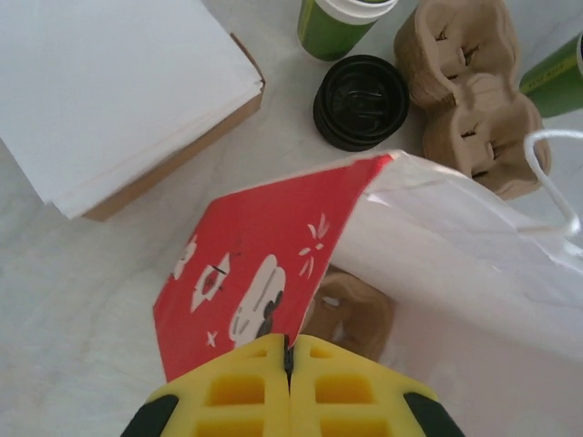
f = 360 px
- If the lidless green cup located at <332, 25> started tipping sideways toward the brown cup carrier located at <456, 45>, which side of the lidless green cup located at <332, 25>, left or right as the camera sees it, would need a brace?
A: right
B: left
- A
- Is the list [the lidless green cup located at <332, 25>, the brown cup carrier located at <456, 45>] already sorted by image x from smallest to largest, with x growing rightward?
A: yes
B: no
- A
